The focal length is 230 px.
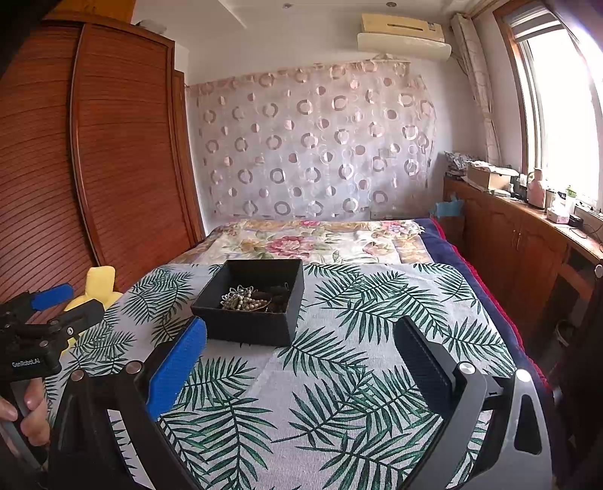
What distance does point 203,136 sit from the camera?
6.502ft

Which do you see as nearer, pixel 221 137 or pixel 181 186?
pixel 181 186

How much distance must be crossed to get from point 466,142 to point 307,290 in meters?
2.305

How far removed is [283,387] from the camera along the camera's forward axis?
21.7cm

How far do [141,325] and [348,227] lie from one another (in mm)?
1256

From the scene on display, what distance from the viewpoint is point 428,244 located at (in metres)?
1.099

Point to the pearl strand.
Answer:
(241, 300)

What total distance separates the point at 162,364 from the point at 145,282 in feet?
1.583

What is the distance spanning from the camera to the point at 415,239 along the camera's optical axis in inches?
45.55

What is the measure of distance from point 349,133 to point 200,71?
1.693 m

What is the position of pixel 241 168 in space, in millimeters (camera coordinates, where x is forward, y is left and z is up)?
(2098, 573, 831)

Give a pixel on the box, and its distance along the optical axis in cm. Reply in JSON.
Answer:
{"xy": [251, 320], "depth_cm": 25.6}

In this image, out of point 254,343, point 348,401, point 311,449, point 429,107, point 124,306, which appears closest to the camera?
point 311,449

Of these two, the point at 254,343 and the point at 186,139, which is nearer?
the point at 254,343

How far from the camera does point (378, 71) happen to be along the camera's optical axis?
4.926 feet

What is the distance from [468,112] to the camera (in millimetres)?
1469

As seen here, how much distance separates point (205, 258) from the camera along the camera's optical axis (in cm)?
109.4

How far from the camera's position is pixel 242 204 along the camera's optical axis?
2.253 metres

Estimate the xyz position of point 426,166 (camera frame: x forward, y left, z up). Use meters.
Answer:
(1.802, -1.163, 0.806)
